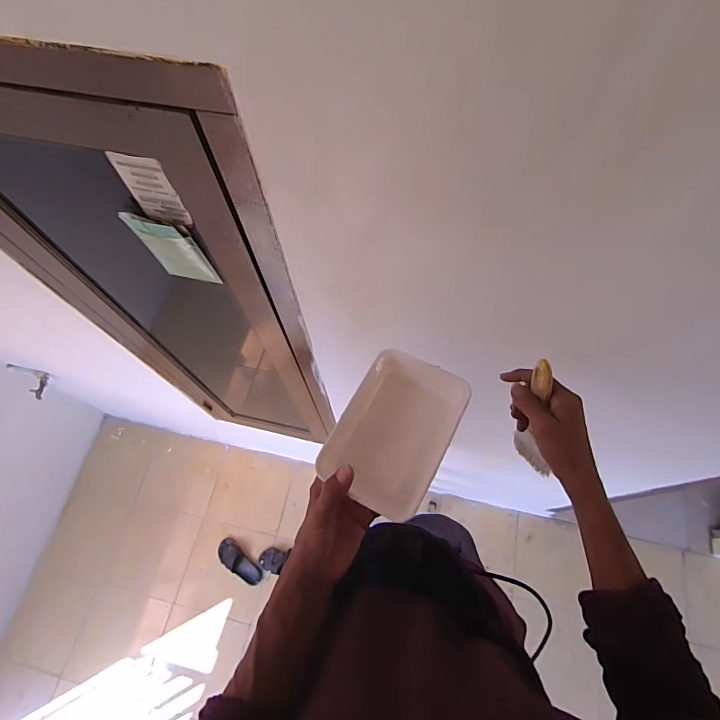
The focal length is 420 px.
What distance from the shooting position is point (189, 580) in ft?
7.294

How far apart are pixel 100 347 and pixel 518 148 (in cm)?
214.4

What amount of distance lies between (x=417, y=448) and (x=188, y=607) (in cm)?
230.0

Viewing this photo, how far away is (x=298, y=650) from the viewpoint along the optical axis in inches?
16.19

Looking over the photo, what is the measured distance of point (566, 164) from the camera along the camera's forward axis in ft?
2.906

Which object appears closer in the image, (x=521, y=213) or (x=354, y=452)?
(x=354, y=452)

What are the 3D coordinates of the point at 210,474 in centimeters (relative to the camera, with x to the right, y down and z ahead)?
(-84.5, 64.4, 235.4)

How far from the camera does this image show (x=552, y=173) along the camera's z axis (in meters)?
0.918

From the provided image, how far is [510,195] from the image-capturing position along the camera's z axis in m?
1.017

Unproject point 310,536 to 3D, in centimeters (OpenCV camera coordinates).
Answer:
(-5.0, 17.7, 41.9)

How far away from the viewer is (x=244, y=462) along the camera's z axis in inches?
92.30

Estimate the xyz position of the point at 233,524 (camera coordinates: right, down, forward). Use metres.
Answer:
(-0.688, 0.894, 2.277)

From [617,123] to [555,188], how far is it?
0.535 feet

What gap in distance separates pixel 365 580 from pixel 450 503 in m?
1.845

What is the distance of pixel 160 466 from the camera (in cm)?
240.2

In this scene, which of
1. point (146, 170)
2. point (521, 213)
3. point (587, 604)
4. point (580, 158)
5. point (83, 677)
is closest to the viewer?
point (587, 604)

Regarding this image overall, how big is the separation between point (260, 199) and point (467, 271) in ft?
2.633

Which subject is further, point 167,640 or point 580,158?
point 167,640

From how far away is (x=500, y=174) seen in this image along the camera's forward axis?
1.017 m

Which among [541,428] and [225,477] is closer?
[541,428]

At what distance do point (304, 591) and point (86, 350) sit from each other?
218.8cm

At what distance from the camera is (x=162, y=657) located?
2.123 m

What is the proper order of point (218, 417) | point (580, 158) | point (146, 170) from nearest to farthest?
point (146, 170)
point (580, 158)
point (218, 417)
